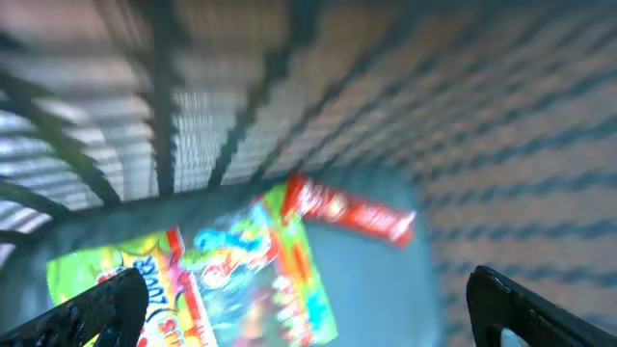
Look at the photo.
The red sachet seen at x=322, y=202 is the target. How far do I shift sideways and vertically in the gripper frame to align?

1.3cm right, 8.6cm down

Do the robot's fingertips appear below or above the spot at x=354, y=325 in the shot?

Above

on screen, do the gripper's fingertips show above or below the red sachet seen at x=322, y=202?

Below

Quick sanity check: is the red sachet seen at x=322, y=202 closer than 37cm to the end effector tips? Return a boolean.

True

